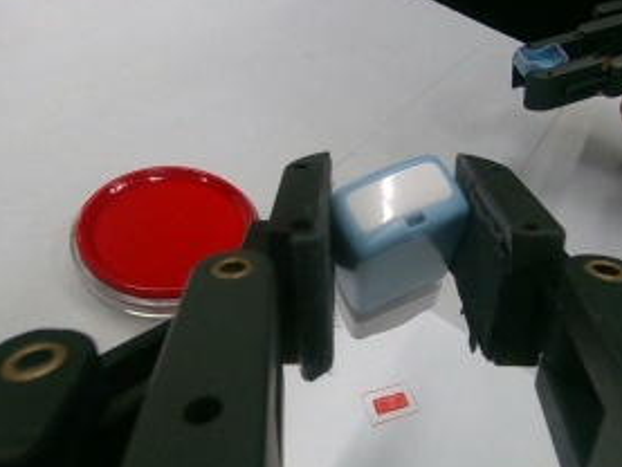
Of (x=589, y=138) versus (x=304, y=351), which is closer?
(x=304, y=351)

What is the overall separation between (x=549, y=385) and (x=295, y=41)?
36.0 cm

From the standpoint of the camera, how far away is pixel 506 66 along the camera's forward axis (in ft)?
1.391

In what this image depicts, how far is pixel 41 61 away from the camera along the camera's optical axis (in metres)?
0.314

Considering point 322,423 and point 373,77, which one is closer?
point 322,423

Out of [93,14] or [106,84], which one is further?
[93,14]

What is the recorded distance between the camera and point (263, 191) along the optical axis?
269mm

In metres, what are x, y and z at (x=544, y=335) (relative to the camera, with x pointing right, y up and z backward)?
(0.040, -0.017, -0.079)

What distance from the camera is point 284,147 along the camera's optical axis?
298 mm

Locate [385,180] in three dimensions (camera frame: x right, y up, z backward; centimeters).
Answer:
(1.5, 1.0, -9.4)

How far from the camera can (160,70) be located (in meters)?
0.329

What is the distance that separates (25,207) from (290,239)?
204 mm

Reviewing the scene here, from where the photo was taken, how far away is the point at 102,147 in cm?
27.3

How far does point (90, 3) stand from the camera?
36.9 centimetres

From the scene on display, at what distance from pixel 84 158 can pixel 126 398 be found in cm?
22.6

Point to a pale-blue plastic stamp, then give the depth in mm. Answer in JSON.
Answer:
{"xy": [400, 227], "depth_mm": 91}

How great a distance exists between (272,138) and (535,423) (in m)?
0.210

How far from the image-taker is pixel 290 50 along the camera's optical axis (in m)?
0.374
